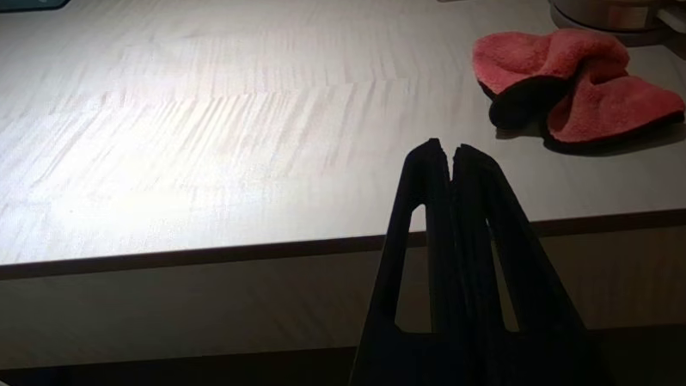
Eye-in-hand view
[INFO] the point at (x=107, y=333) depth (from camera) (centimeters): 54.0
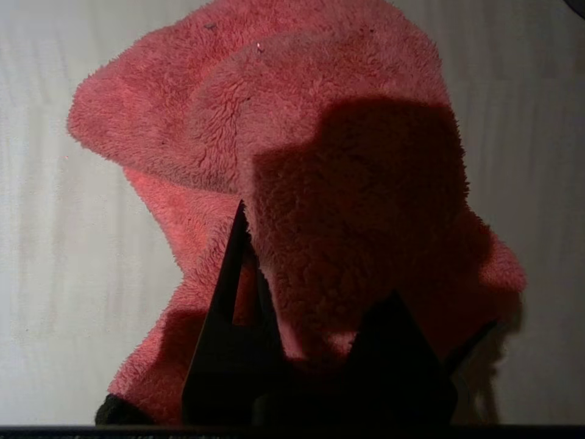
[INFO] the point at (x=46, y=335) depth (from camera) (centimeters): 21.4
